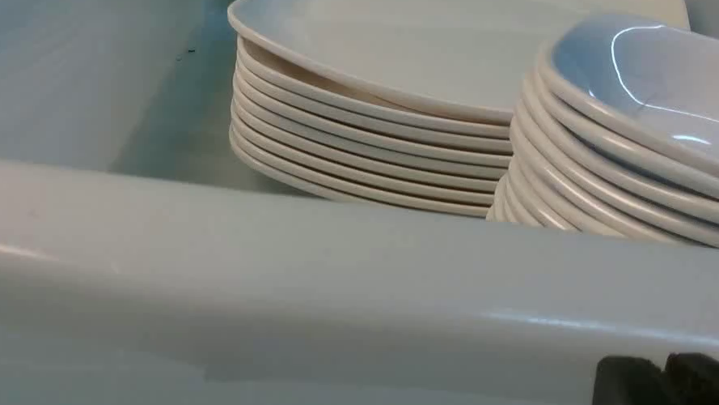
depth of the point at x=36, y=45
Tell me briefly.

The point at x=36, y=45 is at a depth of 12.7 inches.

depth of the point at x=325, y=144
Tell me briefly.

The point at x=325, y=144 is at a depth of 13.7 inches.

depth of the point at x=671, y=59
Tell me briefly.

The point at x=671, y=59 is at a depth of 10.7 inches.

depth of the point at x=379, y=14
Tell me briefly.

The point at x=379, y=14 is at a depth of 16.9 inches.

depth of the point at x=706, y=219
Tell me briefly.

The point at x=706, y=219 is at a depth of 7.6 inches.

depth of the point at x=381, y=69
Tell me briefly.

The point at x=381, y=69 is at a depth of 14.6 inches.

